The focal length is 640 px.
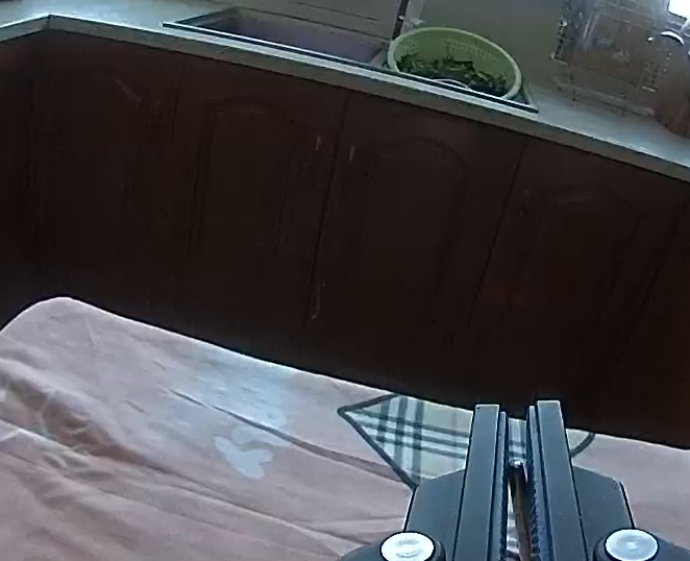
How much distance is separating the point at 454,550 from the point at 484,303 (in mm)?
1367

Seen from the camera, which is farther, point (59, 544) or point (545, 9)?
point (545, 9)

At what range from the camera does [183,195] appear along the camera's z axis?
1.436m

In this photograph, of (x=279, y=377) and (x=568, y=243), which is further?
(x=568, y=243)

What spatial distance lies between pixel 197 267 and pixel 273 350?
0.268m

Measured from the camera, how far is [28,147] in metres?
1.453

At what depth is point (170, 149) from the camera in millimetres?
1392

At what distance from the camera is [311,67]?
125.8cm

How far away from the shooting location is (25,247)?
1.589 m

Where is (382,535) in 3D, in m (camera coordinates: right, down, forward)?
(0.016, 0.147, 0.359)

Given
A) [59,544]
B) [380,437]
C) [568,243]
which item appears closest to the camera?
[59,544]

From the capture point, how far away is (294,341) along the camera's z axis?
1543 mm

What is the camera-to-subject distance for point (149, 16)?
56.39 inches

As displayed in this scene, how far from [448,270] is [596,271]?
324 millimetres

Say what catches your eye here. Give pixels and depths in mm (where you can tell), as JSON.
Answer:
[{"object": "green colander", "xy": [456, 49], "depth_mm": 1526}, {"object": "thin chopstick-like utensil", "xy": [520, 545]}]

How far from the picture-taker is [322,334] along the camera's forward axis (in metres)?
1.522

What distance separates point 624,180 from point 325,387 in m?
1.015

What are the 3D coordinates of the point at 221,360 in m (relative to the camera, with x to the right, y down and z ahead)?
(-0.094, 0.059, 0.480)
